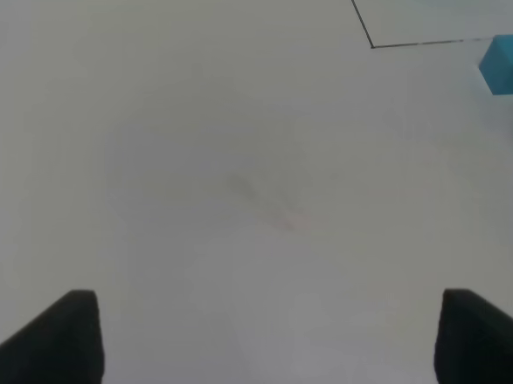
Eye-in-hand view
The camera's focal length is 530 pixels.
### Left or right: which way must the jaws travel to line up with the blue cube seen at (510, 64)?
Right, judging by the image.

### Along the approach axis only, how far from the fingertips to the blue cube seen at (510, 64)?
Around 38 centimeters to go.

